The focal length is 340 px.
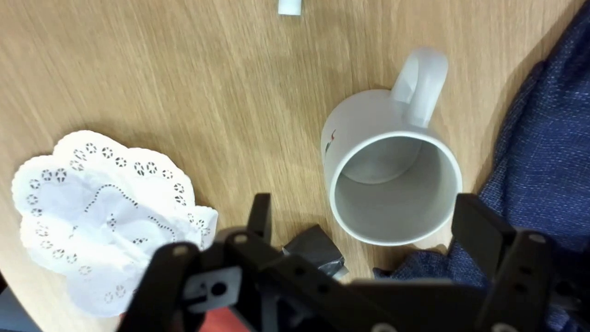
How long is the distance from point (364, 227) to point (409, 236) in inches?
1.30

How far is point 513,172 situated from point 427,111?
0.158m

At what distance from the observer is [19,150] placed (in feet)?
1.109

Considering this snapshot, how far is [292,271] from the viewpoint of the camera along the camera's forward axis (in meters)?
0.091

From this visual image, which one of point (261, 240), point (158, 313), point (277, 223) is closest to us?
point (158, 313)

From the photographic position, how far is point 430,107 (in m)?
0.215

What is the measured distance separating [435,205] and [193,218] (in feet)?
0.760

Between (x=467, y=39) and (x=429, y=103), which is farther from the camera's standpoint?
(x=467, y=39)

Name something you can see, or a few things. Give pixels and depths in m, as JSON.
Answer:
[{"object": "mug", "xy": [392, 184], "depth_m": 0.316}]

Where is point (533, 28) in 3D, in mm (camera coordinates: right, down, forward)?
(191, -113, 274)

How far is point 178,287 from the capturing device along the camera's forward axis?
3.59 inches

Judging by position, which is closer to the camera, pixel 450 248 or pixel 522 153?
pixel 522 153

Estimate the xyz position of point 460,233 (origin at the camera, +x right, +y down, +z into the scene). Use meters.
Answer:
(0.073, 0.030, 0.152)

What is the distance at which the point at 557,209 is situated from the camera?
320 mm

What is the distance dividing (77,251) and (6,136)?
13.4 centimetres

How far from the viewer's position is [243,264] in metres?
0.105

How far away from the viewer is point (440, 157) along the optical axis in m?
0.254

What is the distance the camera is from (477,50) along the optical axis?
0.283 metres
